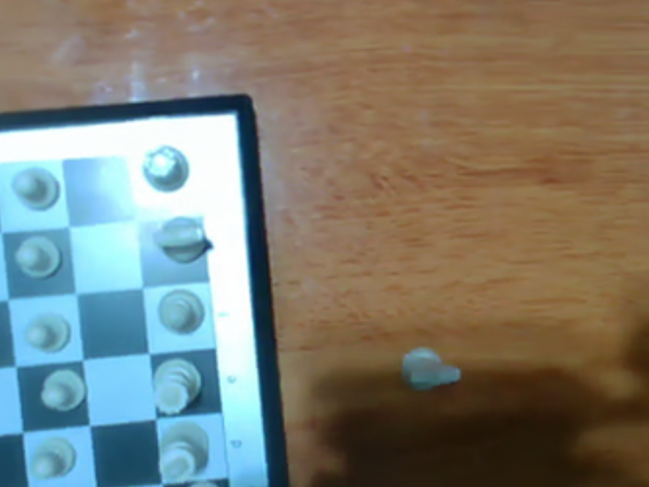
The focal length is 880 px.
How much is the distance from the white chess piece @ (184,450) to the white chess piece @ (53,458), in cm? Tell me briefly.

Close to 4.4 centimeters.

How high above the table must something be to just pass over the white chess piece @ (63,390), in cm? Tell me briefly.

Its top is 2.0 centimeters up.

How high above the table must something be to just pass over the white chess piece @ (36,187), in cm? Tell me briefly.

It reaches 2.3 centimeters.

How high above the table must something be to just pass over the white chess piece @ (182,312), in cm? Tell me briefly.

Its top is 2.0 centimeters up.

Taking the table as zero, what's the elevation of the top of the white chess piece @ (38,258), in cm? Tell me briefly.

It reaches 2.3 centimeters.

